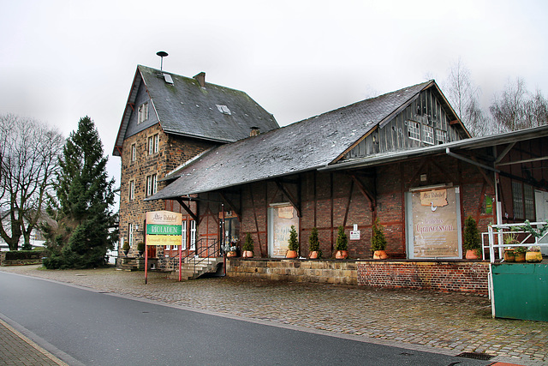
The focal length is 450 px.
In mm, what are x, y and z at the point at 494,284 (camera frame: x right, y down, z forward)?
(3935, 1803, 8055)

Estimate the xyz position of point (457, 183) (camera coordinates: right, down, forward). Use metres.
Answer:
(5.27, 0.00, 12.94)

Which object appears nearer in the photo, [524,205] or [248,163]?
[524,205]

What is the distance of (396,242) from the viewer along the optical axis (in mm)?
14141

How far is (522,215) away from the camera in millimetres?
13555

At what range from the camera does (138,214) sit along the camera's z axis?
97.9 feet

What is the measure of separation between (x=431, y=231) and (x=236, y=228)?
32.3 ft

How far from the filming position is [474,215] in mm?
12539

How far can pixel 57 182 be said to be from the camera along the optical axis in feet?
134

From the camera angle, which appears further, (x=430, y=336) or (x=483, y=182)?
(x=483, y=182)

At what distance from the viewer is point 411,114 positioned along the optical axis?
59.7 feet

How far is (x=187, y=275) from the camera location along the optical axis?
67.2 feet

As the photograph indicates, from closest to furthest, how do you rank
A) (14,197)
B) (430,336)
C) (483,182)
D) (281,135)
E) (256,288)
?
(430,336) < (483,182) < (256,288) < (281,135) < (14,197)

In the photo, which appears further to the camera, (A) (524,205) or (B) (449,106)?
(B) (449,106)

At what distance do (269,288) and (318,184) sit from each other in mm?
4404

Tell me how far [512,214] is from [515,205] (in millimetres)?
469

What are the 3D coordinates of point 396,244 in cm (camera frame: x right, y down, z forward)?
(384, 193, 1410)

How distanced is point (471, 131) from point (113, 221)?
82.5 ft

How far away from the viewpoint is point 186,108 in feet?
97.1

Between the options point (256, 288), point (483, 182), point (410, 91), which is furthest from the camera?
point (410, 91)

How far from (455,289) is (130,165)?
83.0 feet

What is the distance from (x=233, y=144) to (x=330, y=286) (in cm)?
1426

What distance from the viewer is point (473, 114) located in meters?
29.5
